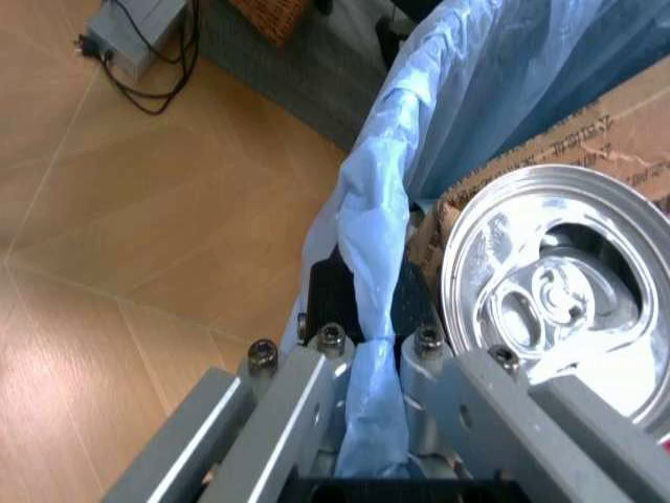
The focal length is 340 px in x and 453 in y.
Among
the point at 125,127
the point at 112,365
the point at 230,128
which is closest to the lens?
the point at 112,365

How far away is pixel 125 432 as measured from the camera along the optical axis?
67.9 centimetres

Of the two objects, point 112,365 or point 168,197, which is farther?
point 168,197

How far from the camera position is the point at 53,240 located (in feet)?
2.32

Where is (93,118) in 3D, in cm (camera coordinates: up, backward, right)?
(24.2, -80.9, -57.6)

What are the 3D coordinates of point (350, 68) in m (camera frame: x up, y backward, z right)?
(0.478, -1.168, 0.062)

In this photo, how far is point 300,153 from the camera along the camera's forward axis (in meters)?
1.09

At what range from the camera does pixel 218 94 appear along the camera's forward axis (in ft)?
3.29

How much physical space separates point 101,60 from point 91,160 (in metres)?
0.22

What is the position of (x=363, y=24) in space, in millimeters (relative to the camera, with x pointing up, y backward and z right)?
(653, -1285, 120)

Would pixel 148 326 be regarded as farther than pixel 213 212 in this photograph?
No

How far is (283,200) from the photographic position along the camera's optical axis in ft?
3.31

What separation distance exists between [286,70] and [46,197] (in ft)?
2.13

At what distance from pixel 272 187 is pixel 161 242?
329mm

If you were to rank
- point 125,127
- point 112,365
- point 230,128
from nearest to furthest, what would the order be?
1. point 112,365
2. point 125,127
3. point 230,128

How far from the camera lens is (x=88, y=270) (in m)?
0.72

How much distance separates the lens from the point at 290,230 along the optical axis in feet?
3.26

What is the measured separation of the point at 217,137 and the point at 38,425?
2.072 feet

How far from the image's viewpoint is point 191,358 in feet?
2.53

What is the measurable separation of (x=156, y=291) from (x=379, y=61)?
0.97 m

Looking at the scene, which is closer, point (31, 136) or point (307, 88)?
point (31, 136)

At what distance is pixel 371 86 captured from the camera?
119.7 cm

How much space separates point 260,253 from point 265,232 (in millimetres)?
51
